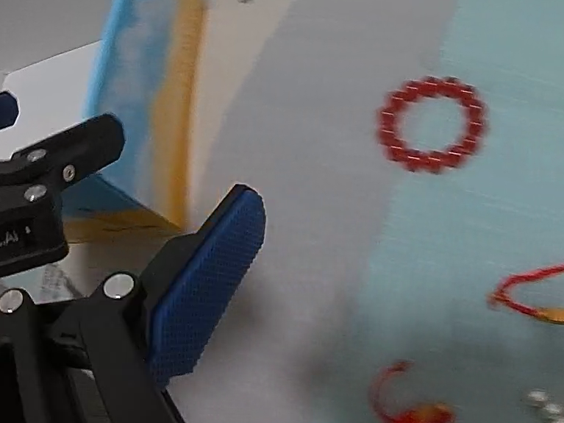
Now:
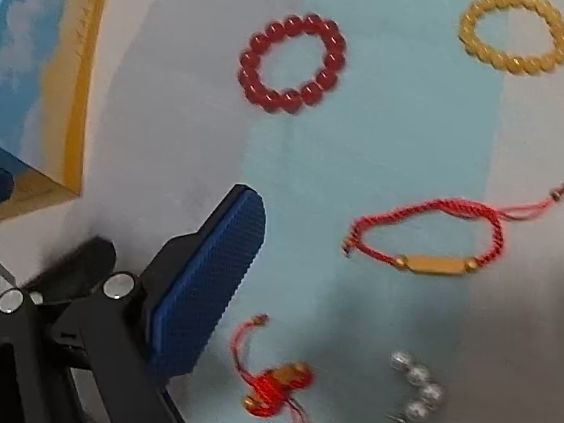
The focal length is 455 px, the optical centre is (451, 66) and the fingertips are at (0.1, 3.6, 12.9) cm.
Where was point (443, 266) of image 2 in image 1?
out of view
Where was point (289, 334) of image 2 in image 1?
[431, 378]
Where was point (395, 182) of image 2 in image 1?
[537, 243]
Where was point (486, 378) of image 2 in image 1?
out of view
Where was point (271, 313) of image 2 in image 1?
[415, 359]
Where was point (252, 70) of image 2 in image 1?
[392, 128]
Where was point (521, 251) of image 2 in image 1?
out of view
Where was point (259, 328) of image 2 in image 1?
[402, 373]
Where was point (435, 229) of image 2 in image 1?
out of view
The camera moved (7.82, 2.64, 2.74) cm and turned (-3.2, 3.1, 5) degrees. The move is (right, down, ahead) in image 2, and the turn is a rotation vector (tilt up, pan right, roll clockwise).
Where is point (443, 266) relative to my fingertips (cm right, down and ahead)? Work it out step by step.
Same point in image 1: out of view, so can't triangulate
Depth by eye ≈ 21.2 cm
Right of the camera ≈ -0.4 cm
Down from the camera ≈ 10.0 cm
From the fingertips = (right, down, depth) - fingertips = (-0.4, 10.0, 21.2) - (0.1, 3.6, 12.9) = (-0.5, 6.4, 8.3) cm
Between the fingers? no
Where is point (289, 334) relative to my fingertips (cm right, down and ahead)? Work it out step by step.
Same point in image 1: (431, 378)
Lens distortion: too large to triangulate
Depth by eye ≈ 20.0 cm
Right of the camera ≈ -8.6 cm
Down from the camera ≈ 14.2 cm
From the fingertips = (right, down, depth) - fingertips = (-8.6, 14.2, 20.0) - (0.1, 3.6, 12.9) = (-8.7, 10.6, 7.1) cm
Between the fingers? no
